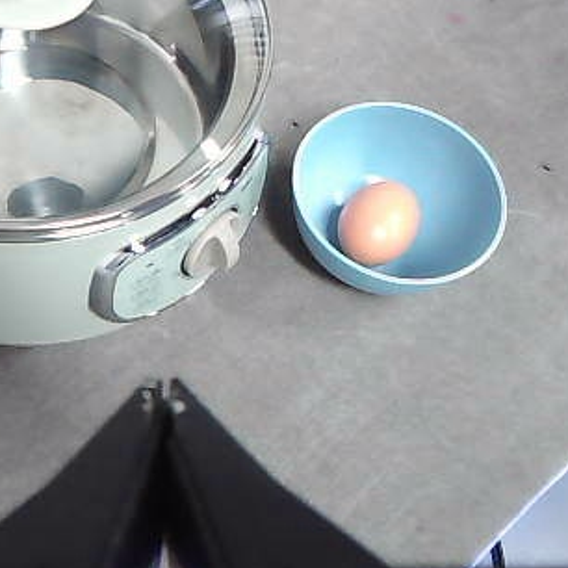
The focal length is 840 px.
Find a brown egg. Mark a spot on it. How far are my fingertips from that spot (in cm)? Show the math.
Where the fingertips would meet: at (168, 438), depth: about 12.3 cm
Brown egg: at (379, 221), depth: about 47.3 cm
Ahead = object depth - fingertip depth = 47.3 - 12.3 = 35.0 cm
Right of the fingertips: about 12.1 cm
Down from the fingertips: about -3.8 cm
Total distance = sqrt(ahead^2 + right^2 + down^2) = sqrt(35.0^2 + 12.1^2 + (-3.8)^2) = 37.2 cm
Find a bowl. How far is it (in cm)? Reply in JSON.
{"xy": [466, 173], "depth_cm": 48.6}
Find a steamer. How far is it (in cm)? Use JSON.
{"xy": [21, 108], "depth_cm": 50.9}
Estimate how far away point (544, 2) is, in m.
0.62
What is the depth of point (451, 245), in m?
0.47
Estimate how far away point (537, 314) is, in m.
0.50
